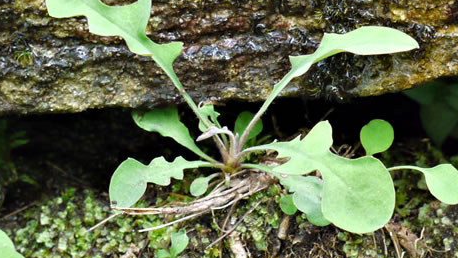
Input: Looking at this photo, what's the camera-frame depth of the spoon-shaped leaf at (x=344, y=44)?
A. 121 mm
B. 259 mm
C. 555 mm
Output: B. 259 mm
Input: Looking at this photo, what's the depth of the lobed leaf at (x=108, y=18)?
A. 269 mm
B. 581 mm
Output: A. 269 mm
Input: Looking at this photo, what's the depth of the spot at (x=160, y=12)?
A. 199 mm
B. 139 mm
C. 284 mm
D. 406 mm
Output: C. 284 mm
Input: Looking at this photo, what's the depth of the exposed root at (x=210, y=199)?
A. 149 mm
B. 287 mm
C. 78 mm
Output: B. 287 mm
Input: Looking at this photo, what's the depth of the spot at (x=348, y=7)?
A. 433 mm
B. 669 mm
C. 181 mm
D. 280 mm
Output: D. 280 mm
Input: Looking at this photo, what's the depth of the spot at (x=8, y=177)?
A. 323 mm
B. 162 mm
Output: A. 323 mm
